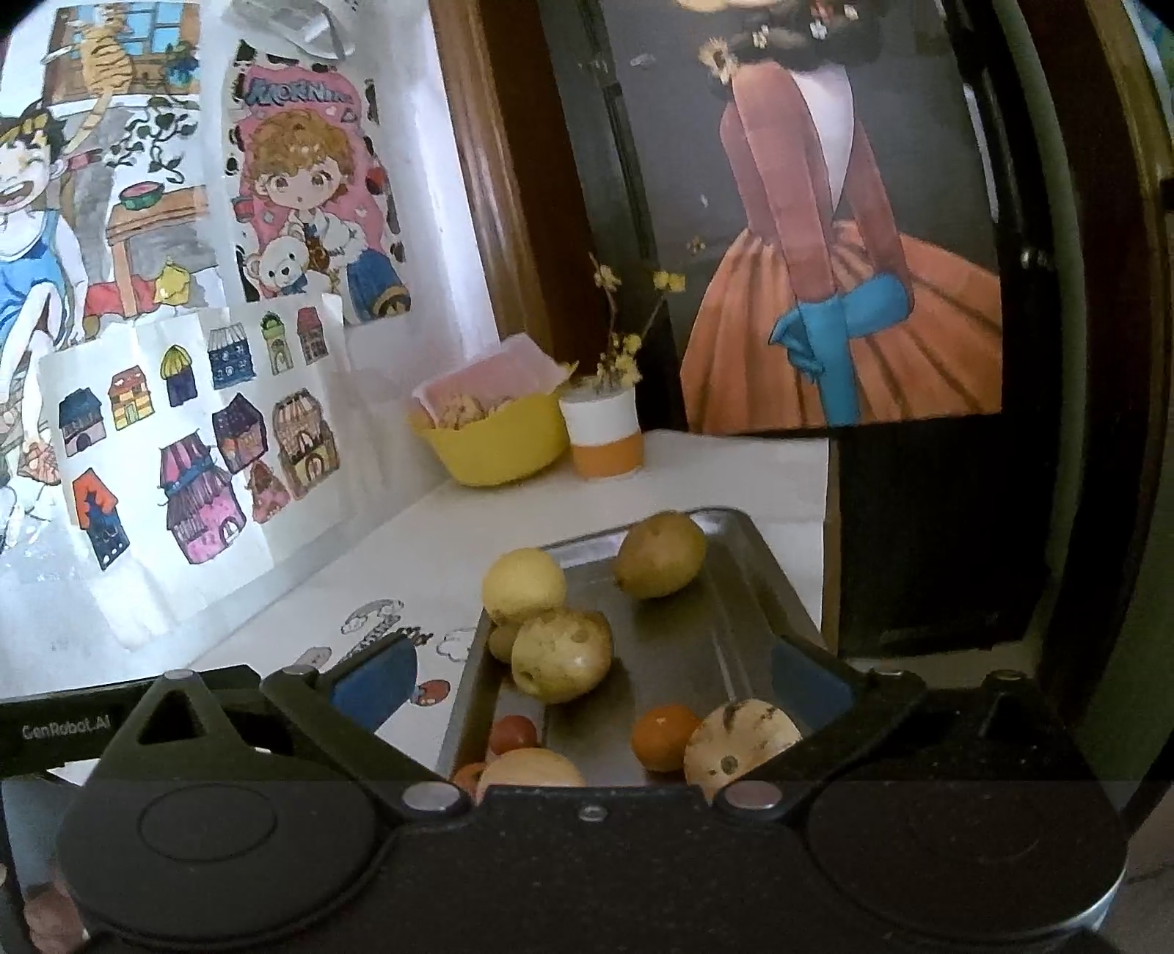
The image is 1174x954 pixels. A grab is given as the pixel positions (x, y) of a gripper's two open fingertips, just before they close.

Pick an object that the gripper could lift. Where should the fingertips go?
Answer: [[522, 707], [621, 627]]

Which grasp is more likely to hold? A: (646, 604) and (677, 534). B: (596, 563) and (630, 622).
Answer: A

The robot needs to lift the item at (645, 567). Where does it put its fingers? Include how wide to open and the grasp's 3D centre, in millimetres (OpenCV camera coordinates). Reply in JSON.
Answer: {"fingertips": [[598, 578], [723, 550]], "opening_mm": 86, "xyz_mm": [45, 38, 361]}

